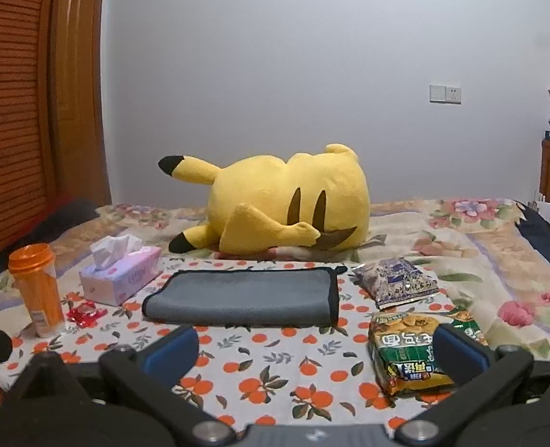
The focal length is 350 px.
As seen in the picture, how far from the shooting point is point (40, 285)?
443 millimetres

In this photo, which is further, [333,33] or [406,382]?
[333,33]

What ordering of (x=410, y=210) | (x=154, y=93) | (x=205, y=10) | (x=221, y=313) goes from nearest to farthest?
(x=221, y=313) → (x=410, y=210) → (x=205, y=10) → (x=154, y=93)

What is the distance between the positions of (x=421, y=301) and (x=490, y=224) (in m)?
0.529

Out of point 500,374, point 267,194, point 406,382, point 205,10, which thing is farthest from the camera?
point 205,10

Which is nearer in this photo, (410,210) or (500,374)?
(500,374)

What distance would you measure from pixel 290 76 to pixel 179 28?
727 millimetres

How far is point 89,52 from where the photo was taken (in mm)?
1753

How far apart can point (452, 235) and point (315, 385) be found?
2.151ft

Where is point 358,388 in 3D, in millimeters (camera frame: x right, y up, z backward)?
(87, -179, -347)

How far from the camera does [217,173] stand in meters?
0.848

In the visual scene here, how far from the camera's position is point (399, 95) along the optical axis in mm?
1643

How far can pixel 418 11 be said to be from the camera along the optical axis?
149.4 centimetres

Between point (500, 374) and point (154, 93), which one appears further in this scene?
point (154, 93)

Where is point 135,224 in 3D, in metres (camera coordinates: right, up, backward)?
(-0.440, 0.001, -1.058)

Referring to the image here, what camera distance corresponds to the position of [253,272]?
0.660 m

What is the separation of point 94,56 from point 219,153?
104.7 centimetres

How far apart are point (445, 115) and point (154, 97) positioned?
1600 millimetres

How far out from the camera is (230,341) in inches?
18.19

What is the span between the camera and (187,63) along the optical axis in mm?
1808

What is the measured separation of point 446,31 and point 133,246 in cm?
175.4

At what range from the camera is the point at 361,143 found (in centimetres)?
175.1

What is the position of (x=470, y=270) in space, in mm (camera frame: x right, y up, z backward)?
(390, -93, -633)
